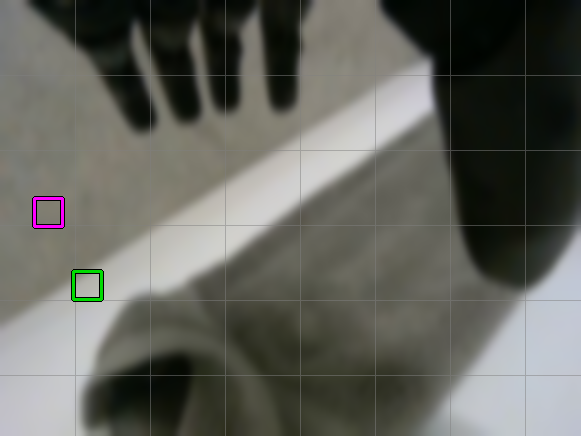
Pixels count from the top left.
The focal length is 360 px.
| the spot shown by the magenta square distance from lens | 54.4 cm |
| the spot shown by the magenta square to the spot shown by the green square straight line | 13.6 cm |
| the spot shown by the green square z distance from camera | 51.5 cm |
